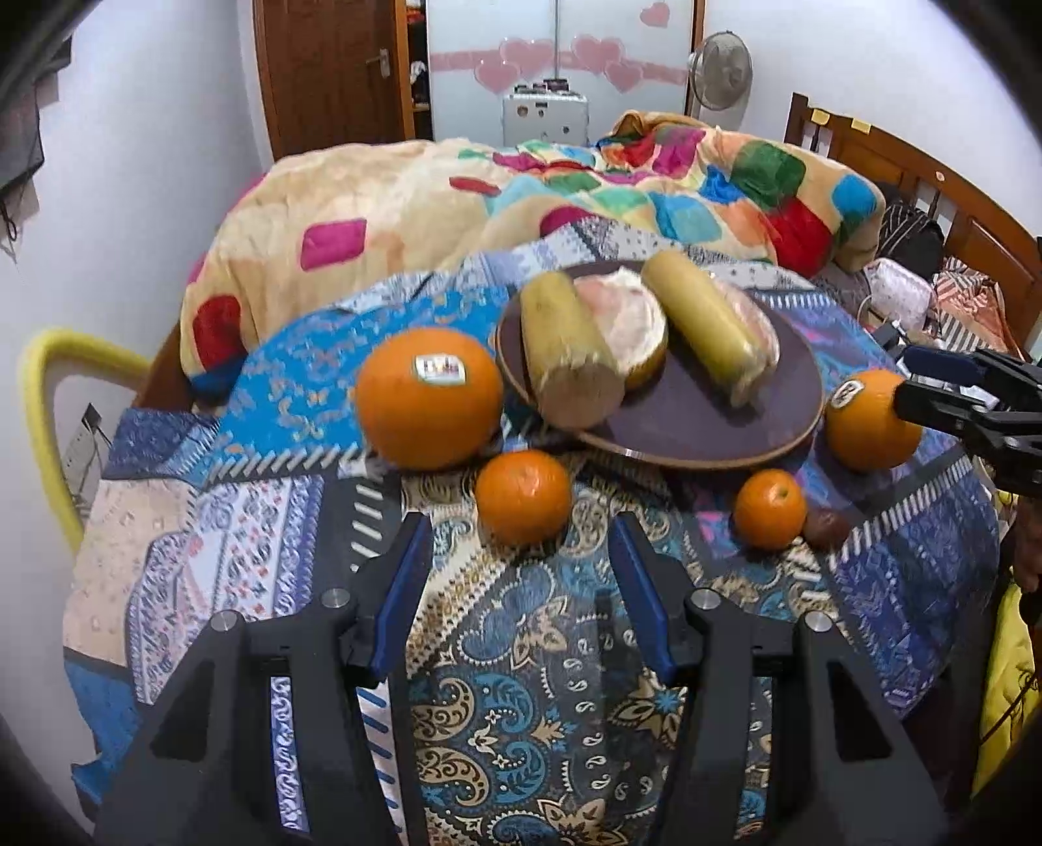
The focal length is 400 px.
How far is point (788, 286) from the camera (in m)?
0.294
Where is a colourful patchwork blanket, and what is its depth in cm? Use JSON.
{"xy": [334, 221], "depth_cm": 45.0}
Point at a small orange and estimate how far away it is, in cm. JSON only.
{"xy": [522, 492], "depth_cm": 14.0}
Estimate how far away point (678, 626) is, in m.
0.065
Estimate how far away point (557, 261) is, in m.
0.402
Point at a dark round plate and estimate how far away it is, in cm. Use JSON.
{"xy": [678, 421], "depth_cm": 18.7}
